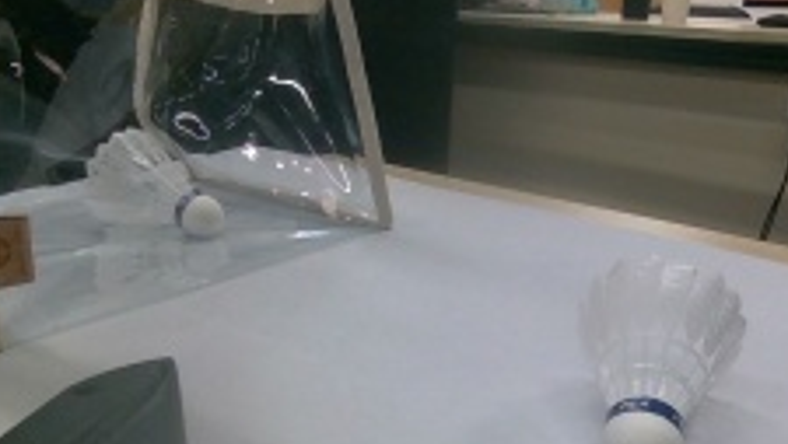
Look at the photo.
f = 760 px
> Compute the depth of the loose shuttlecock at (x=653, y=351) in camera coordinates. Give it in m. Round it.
0.26 meters
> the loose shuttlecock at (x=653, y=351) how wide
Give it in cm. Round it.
5 centimeters
